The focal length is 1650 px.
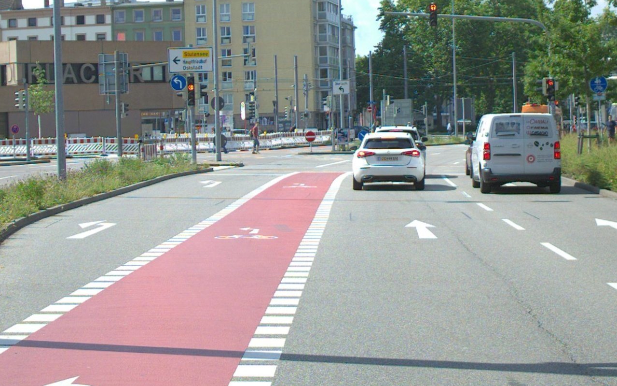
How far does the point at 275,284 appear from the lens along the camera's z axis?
16065 mm

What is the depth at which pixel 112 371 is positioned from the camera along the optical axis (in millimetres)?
10380

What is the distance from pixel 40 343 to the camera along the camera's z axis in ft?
38.2

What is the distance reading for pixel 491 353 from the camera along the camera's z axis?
11198mm

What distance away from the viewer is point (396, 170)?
40.7 metres

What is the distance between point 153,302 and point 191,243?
7.68 m

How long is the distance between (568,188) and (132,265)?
862 inches

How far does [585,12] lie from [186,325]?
36074mm

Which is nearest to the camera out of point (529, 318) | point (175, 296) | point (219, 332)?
point (219, 332)

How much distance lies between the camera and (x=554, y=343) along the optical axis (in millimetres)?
11778

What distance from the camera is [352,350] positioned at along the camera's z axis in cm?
1144

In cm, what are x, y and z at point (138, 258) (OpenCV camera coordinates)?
(-199, 76, 1932)

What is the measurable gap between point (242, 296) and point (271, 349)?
139 inches

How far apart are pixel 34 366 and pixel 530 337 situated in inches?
149

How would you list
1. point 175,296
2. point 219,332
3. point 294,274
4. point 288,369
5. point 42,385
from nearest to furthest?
1. point 42,385
2. point 288,369
3. point 219,332
4. point 175,296
5. point 294,274

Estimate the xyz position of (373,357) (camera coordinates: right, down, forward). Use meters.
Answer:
(0.43, 1.08, 10.97)

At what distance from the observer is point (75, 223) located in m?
26.5

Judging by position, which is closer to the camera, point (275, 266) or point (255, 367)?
point (255, 367)

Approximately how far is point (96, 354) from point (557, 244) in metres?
11.8

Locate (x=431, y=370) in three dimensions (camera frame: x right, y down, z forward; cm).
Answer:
(77, 111, 1048)

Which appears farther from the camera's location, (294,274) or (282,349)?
(294,274)

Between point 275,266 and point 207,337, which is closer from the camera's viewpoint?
point 207,337

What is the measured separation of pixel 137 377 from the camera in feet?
33.0
